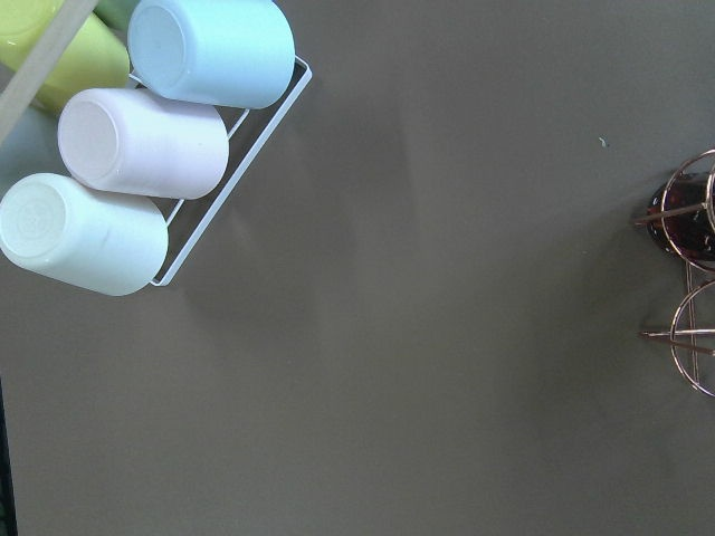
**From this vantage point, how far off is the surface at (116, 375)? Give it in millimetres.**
around 460 millimetres

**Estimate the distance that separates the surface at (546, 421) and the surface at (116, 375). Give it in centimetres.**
around 37.0 centimetres

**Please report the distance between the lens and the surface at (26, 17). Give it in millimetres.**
around 305 millimetres

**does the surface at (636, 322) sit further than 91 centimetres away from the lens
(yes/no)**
no

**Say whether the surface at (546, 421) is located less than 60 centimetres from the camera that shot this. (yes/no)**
yes

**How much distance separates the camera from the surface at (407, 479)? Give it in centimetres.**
around 43.0 centimetres

